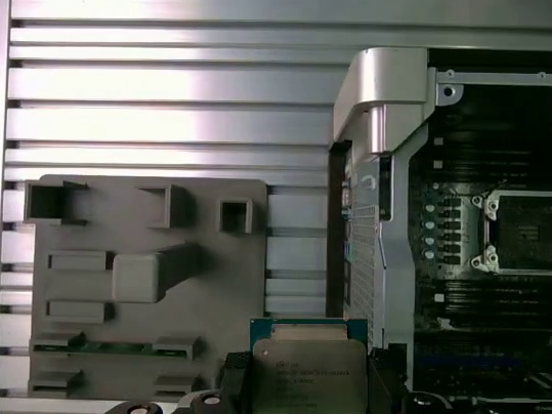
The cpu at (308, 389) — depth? The camera is 149 mm from the cpu at (308, 389).
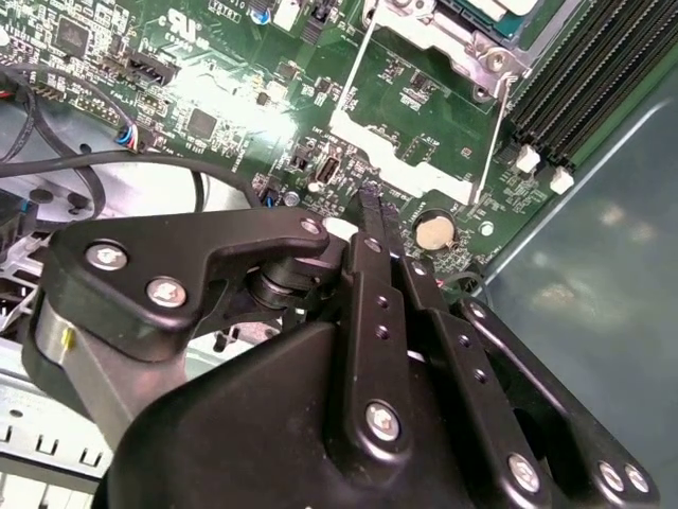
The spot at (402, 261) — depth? The camera is 128 mm from the spot at (402, 261).
